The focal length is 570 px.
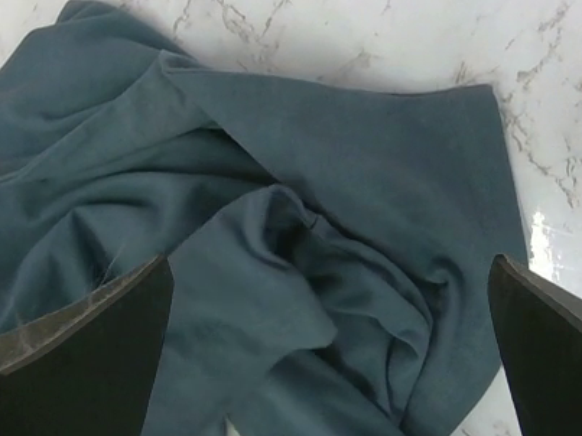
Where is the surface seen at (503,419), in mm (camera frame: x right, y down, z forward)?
(103, 97, 268)

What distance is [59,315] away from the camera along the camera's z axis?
110 mm

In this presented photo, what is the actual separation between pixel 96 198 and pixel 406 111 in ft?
0.55

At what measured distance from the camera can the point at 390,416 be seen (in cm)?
27.0

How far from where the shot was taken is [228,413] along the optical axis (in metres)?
0.28

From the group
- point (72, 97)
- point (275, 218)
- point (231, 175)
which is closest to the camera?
point (275, 218)

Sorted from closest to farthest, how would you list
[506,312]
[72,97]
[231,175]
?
[506,312]
[231,175]
[72,97]

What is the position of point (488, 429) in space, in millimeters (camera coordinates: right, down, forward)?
(96, 103, 271)

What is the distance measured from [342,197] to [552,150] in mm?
100

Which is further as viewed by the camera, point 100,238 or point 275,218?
point 100,238

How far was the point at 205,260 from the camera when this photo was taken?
0.831ft

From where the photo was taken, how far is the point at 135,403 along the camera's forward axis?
0.418 ft

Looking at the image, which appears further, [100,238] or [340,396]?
[100,238]

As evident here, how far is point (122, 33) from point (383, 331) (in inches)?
8.09

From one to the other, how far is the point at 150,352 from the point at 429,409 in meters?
0.18

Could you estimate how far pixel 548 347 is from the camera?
0.11 meters

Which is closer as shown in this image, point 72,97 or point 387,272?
point 387,272

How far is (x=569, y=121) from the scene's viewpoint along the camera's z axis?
0.25m

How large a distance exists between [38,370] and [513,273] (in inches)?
3.91

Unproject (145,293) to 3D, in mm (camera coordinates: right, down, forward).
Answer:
(-34, 17, 134)

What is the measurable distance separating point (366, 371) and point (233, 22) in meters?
0.19

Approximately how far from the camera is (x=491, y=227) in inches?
10.29

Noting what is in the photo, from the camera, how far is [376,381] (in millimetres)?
269
